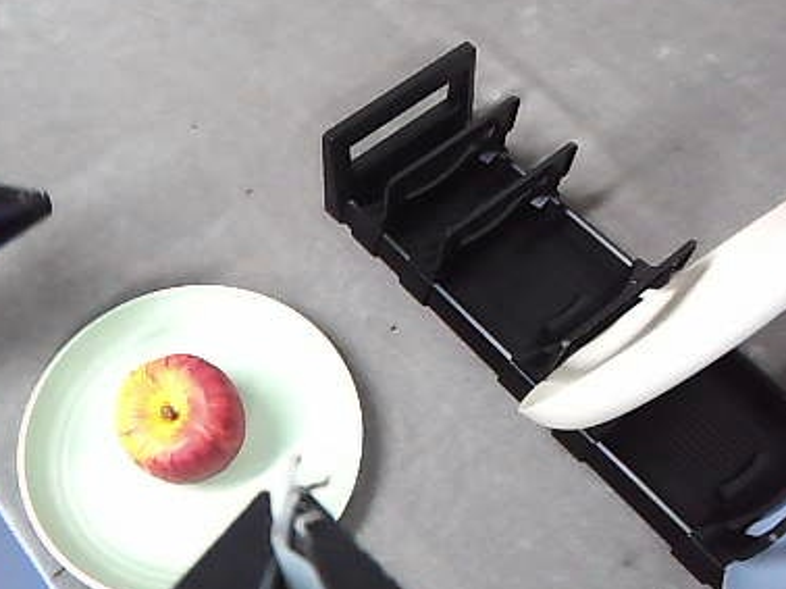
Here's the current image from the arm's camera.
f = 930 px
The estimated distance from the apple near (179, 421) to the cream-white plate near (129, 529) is 8.0 centimeters.
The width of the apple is 7.0 centimeters.
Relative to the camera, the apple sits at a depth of 50.0 centimeters.
